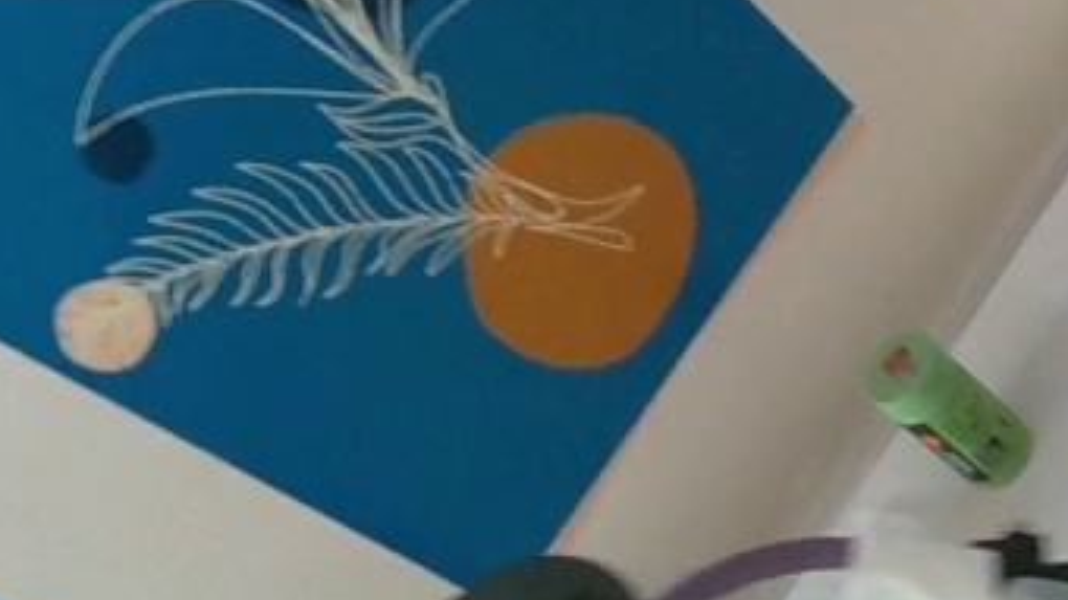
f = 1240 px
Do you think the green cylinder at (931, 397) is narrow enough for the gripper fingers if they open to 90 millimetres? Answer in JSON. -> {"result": true}
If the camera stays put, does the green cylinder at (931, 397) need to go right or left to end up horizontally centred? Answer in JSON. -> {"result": "left"}
